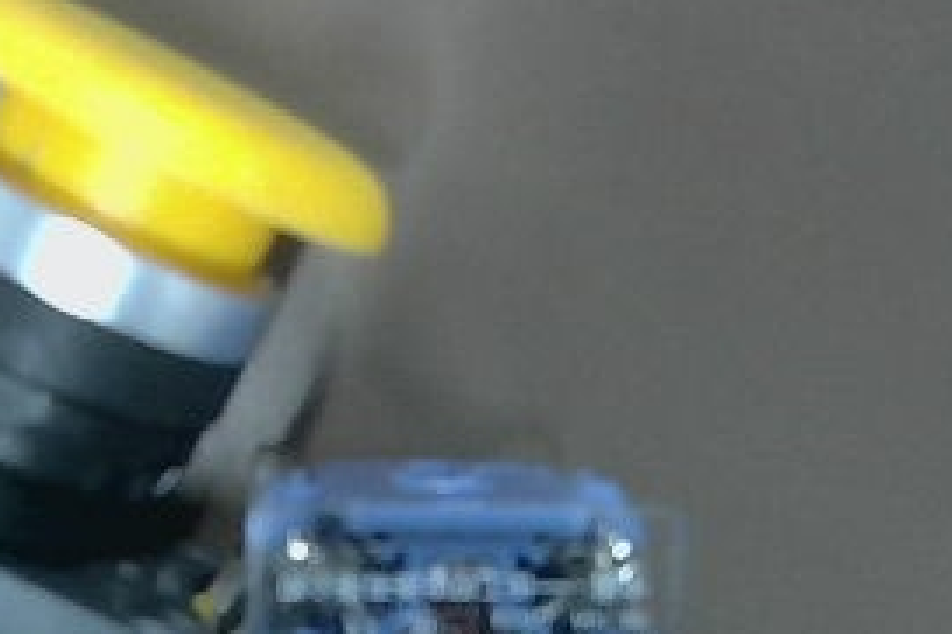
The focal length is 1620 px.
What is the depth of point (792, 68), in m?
0.154
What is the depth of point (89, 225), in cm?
12.8
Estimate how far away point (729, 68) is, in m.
0.154
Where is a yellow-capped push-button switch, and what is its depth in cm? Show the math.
Position in the image: (110, 127)
Edge pixels: (98, 224), (185, 56)
Span in the image = √((185 - 98)² + (224 - 56)²) = 189 px
Physical span ≈ 1.6 cm
Distance from the camera = focal length × physical span / span in the image = 1620 × 1.6 / 189 = 13.7 cm
